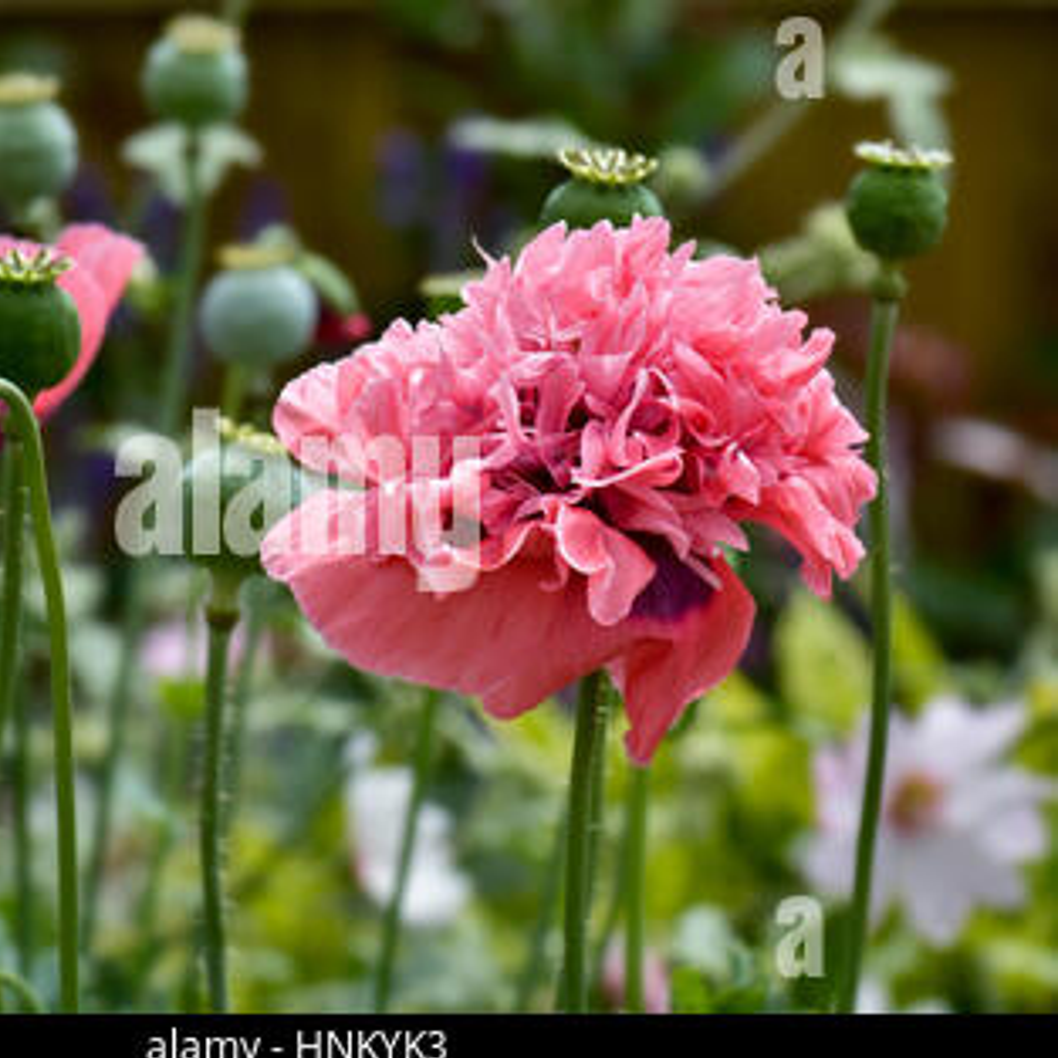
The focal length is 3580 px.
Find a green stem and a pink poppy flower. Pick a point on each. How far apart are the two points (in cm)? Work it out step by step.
Green stem: at (883, 633), depth ≈ 68.6 cm
Pink poppy flower: at (572, 478), depth ≈ 57.3 cm
Gap across the image ≈ 7.4 cm
Depth gap = 68.6 - 57.3 = 11.3 cm
Total distance = √(gap across the image² + depth gap²) = √(7.4² + 11.3²) = 13.5 cm
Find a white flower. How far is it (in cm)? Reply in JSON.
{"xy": [387, 839], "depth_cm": 107.5}
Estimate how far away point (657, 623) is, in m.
0.578
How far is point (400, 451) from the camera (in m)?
0.584
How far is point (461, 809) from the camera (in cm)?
116.5
